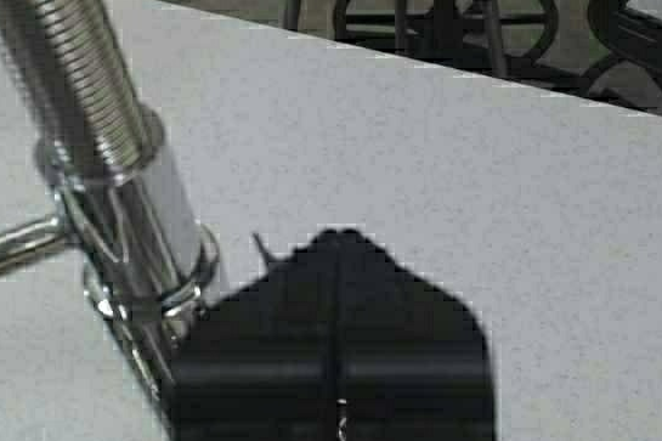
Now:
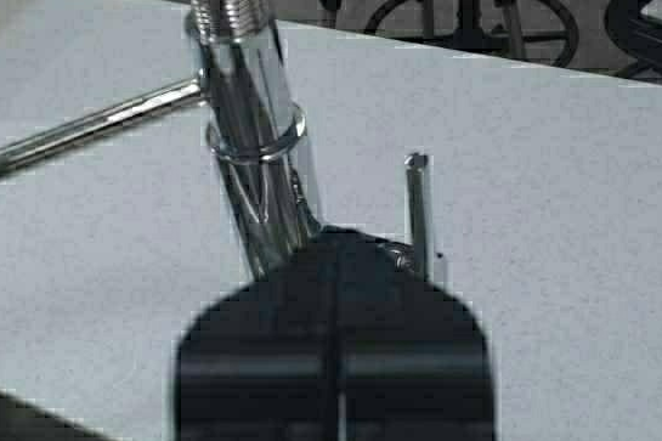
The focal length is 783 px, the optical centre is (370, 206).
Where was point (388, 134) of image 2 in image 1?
[349, 162]
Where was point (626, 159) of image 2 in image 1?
[614, 203]
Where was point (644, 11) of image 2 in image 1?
[630, 5]
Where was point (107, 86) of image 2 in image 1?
hidden
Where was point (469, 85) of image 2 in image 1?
[442, 106]
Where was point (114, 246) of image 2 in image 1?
[32, 292]
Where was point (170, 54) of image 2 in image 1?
hidden
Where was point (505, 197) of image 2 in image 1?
[479, 245]
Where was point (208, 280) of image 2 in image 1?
hidden
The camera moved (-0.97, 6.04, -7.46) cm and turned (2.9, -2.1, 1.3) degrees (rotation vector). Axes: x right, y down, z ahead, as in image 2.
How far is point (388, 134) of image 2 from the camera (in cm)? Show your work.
Match in image 1: (349, 162)
Lens distortion: small
Without the rotation = (349, 162) rotated by (-2.9, 2.1, -1.3) degrees = (377, 202)
Shift in y = 202 − 134 = 68 px
Pixels from centre = 202 − 206 = -4 px
Depth = (focal length × move down − pixels from centre × move ahead) ÷ shift = (783 × 6.04 − (-4) × (-7.46)) ÷ 68 = (4729.32 − 29.84) ÷ 68 = 4699.48 ÷ 68 = 69.1 cm
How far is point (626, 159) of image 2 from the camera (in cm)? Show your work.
Match in image 1: (614, 203)
Lens distortion: small
Without the rotation = (614, 203) rotated by (-2.9, 2.1, -1.3) degrees = (646, 237)
Shift in y = 237 − 159 = 78 px
Pixels from centre = 237 − 206 = 31 px
Depth = (focal length × move down − pixels from centre × move ahead) ÷ shift = (783 × 6.04 − 31 × (-7.46)) ÷ 78 = (4729.32 − (-231.26)) ÷ 78 = 4960.58 ÷ 78 = 63.6 cm
